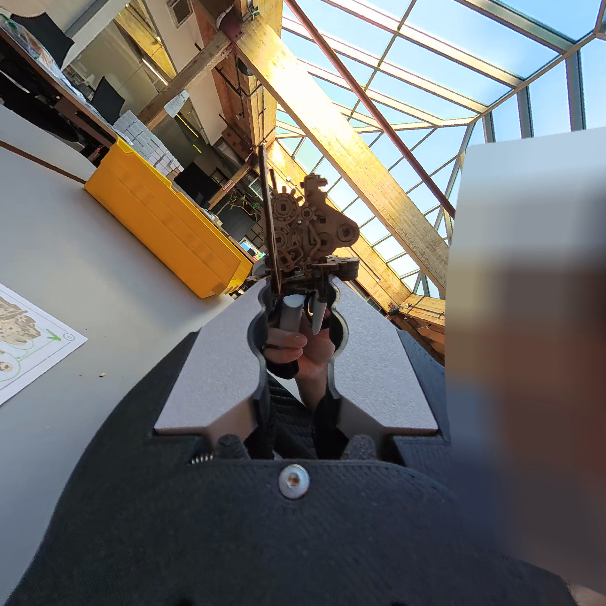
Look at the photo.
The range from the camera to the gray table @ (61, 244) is 0.250 m.
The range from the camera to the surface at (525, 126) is 4.695 m.
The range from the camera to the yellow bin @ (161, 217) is 0.434 m.
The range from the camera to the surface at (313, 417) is 0.362 m.
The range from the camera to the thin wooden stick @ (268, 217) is 0.138 m.
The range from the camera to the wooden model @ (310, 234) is 0.146 m.
